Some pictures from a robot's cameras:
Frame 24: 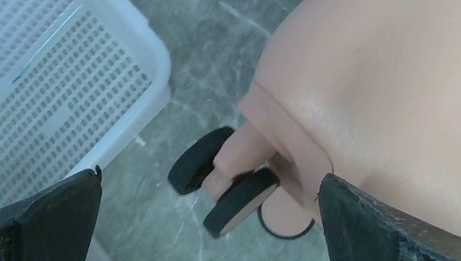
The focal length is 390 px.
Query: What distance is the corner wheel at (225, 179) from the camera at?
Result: About 22.4 cm.
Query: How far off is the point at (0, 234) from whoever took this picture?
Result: About 8.3 cm.
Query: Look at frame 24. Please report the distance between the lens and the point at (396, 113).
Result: About 17.0 cm.
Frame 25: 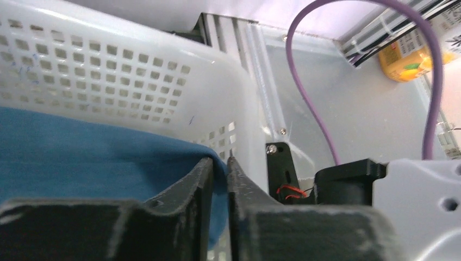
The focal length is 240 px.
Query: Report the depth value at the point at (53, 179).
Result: About 17.5 cm.
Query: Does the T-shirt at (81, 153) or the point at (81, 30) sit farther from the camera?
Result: The T-shirt at (81, 153).
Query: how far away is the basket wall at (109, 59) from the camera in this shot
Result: About 16.5 cm.
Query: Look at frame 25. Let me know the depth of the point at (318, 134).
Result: About 34.8 cm.
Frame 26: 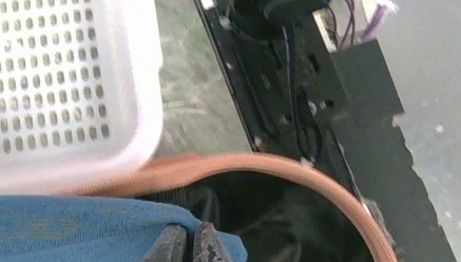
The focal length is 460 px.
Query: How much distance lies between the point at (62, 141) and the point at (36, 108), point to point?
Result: About 3.4 cm.
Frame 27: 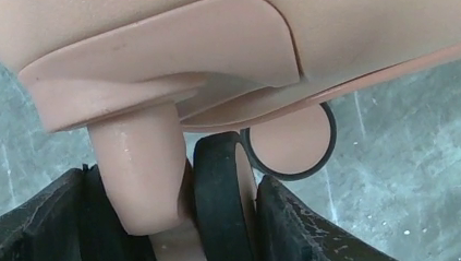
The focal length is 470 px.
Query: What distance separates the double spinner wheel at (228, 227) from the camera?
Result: About 11.4 cm.
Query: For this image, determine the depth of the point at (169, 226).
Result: About 11.5 cm.
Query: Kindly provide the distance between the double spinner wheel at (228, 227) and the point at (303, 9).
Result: About 5.6 cm.
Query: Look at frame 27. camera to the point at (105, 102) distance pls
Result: About 9.7 cm.
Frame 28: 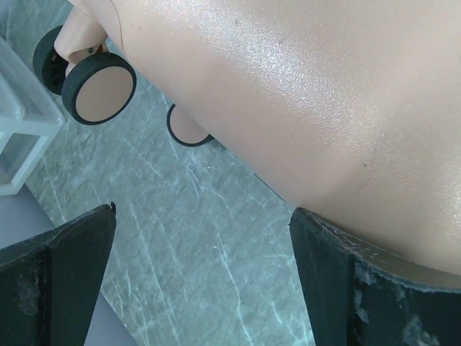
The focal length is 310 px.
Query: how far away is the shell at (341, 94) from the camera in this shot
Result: About 11.7 cm.
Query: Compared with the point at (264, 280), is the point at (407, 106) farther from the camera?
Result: Nope.
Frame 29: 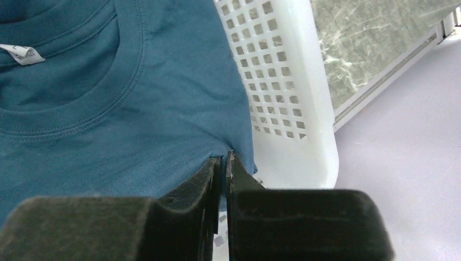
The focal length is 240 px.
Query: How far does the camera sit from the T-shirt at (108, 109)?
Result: About 18.7 cm.
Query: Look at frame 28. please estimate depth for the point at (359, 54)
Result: About 11.4 cm.
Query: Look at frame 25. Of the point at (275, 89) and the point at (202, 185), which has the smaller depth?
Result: The point at (202, 185).
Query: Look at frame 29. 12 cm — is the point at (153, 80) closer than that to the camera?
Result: Nope.
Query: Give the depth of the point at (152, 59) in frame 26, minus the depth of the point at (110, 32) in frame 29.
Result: 8.6 cm.
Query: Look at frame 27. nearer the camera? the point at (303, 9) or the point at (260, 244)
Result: The point at (303, 9).
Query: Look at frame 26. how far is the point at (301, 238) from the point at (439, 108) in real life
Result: About 16.3 cm.
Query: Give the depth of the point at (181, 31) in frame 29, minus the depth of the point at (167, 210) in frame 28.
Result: -21.0 cm.
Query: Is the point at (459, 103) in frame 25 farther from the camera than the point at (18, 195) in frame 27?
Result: Yep.
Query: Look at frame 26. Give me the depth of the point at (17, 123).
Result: About 35.5 cm.
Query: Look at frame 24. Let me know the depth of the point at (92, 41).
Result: About 49.5 cm.
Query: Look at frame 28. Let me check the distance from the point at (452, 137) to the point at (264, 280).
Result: About 29.1 cm.
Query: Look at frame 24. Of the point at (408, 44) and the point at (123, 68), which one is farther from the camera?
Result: The point at (123, 68).
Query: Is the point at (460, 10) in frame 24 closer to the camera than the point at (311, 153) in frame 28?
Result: Nope.
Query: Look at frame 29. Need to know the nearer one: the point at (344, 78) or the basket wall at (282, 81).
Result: The basket wall at (282, 81).
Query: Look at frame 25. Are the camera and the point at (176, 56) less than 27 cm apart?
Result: Yep.
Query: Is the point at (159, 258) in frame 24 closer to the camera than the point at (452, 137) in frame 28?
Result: Nope.
